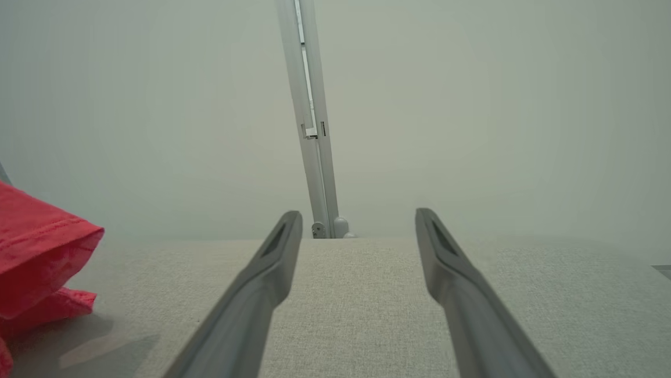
1. Compute the depth of the spot at (103, 148) in camera coordinates.
a: 79 cm
b: 140 cm
a: 79 cm
2. Depth to the spot at (601, 335), please.
a: 24 cm
b: 8 cm
c: 14 cm
a: 24 cm
3. The spot at (562, 311) from the spot at (601, 335), distance?
a: 3 cm
b: 7 cm
a: 3 cm
4. Estimate the camera's range to the spot at (86, 67).
a: 148 cm
b: 71 cm
c: 308 cm
b: 71 cm
